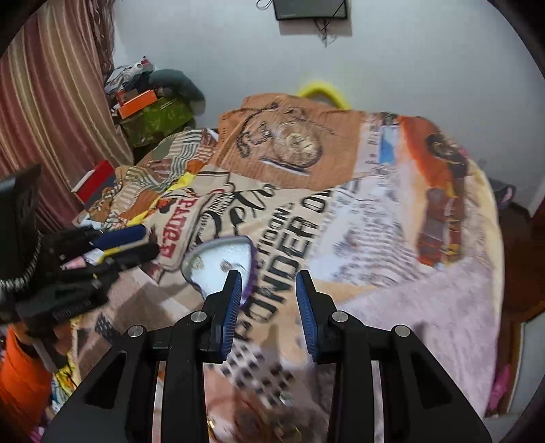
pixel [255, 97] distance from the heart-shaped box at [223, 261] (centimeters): 57
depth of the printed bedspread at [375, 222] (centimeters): 28
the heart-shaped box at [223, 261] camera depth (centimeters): 27
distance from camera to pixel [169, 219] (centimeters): 34
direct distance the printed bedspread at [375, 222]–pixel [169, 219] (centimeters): 33
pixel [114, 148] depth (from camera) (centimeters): 132
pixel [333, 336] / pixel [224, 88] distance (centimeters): 162
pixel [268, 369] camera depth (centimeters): 16
